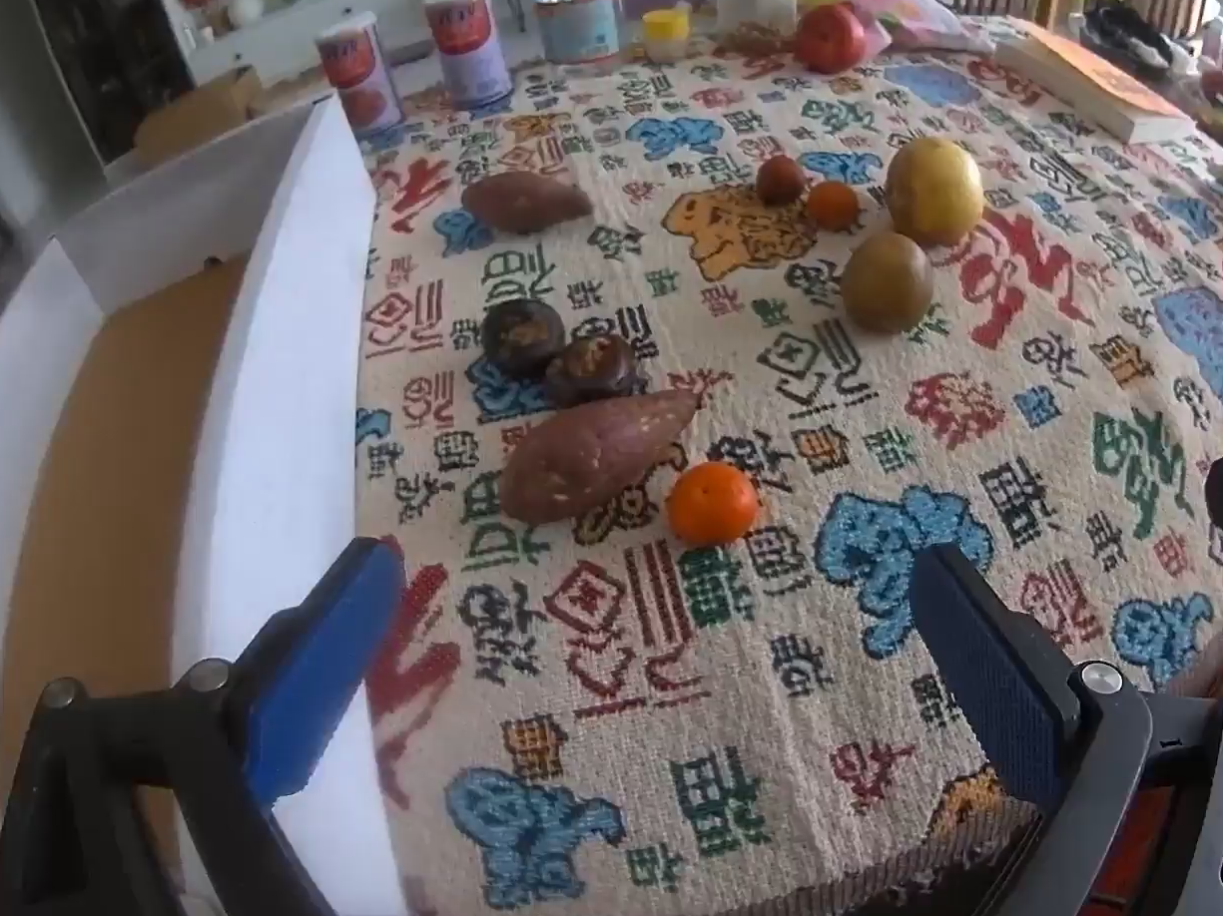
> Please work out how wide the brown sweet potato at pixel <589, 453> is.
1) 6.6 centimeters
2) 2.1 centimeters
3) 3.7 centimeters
3)
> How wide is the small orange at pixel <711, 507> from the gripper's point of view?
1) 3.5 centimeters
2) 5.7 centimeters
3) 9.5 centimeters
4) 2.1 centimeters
1)
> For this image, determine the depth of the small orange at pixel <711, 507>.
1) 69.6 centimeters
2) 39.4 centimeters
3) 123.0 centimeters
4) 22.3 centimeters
4)
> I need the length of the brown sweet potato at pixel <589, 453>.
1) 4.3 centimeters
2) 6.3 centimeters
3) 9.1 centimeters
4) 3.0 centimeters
3)
